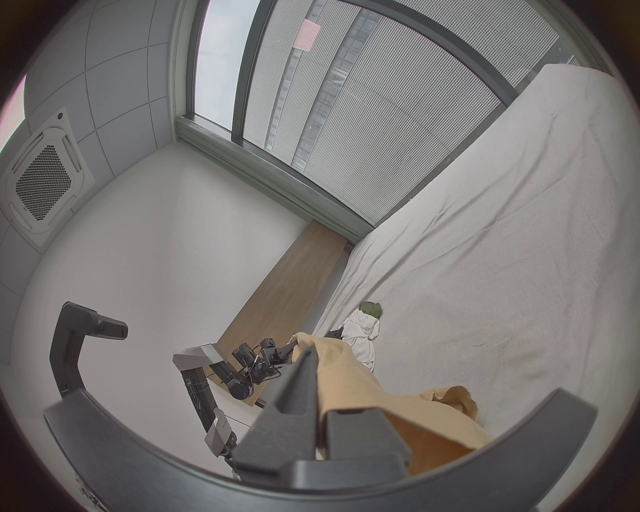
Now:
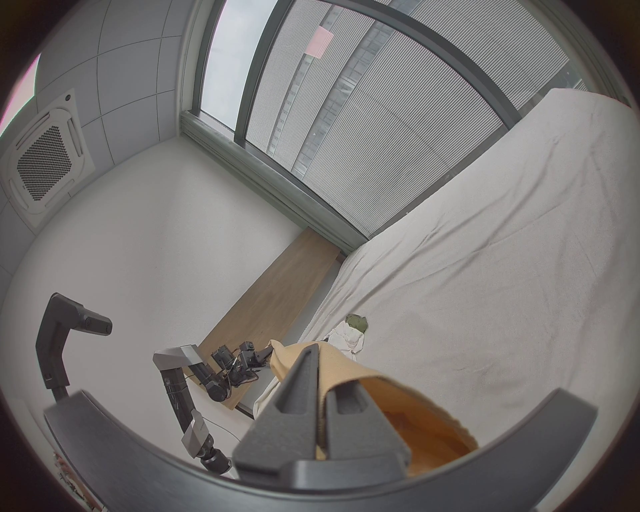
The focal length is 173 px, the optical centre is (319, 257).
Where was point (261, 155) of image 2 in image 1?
[260, 152]
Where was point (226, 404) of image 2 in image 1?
[247, 401]
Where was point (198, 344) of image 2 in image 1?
[215, 343]
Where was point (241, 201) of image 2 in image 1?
[244, 199]
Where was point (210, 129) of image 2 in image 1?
[206, 131]
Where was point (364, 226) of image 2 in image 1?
[369, 214]
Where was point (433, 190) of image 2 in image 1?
[436, 172]
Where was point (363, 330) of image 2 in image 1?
[378, 316]
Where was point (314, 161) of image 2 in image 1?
[313, 154]
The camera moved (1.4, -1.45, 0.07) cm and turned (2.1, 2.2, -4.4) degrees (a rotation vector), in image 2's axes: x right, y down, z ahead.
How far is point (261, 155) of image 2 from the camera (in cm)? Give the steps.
Same point in image 1: (260, 152)
Lens distortion: too large to triangulate
Estimated depth ~ 147.0 cm
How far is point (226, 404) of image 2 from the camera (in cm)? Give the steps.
Same point in image 1: (247, 401)
Lens distortion: too large to triangulate
Estimated depth ~ 74.2 cm
